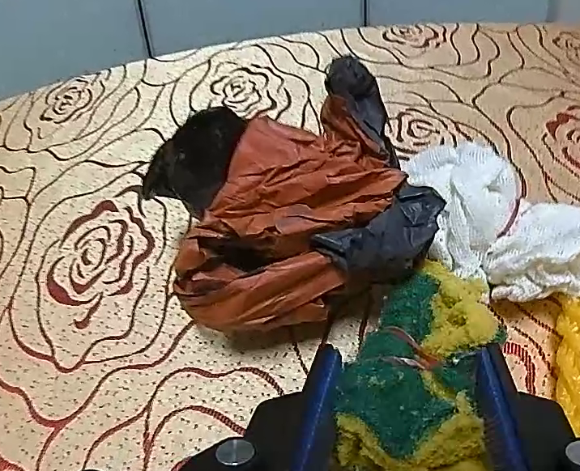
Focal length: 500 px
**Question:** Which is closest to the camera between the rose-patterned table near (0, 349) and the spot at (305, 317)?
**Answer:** The spot at (305, 317).

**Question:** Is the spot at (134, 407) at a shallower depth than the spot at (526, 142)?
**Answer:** Yes.

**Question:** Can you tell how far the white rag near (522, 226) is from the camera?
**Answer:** 150 millimeters.

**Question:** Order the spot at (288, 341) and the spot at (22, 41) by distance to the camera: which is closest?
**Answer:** The spot at (288, 341).

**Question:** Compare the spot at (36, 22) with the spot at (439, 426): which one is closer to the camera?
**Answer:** The spot at (439, 426).

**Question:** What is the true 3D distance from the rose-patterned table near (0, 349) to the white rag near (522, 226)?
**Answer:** 211 millimeters.

